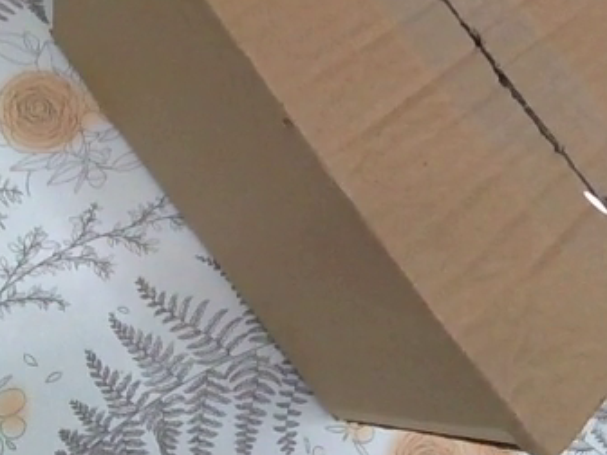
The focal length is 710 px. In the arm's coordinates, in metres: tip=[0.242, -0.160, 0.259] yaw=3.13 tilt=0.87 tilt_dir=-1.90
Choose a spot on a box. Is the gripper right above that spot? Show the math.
Box: pixel (423, 53)
Spot straight below the gripper: (145, 389)
Offset right in the picture ≈ 0.058 m
Offset up in the picture ≈ 0.094 m
Picture right, in the arm's axes = (cos(yaw), sin(yaw)) = (cos(3.13), sin(3.13)) = (-1.000, 0.012)
Picture up, in the arm's axes = (-sin(yaw), cos(yaw)) = (-0.012, -1.000)
Move = offset right * picture right + offset up * picture up = 0.058 * (-1.000, 0.012) + 0.094 * (-0.012, -1.000) = (-0.059, -0.093) m
New position = tip + move = (0.242, -0.160) + (-0.059, -0.093) = (0.183, -0.253) m
Distance to move = sqrt((-0.059)^2 + (-0.093)^2) = 0.110 m
Lined up (within 0.02 m)? 0.110 >= 0.02, so no
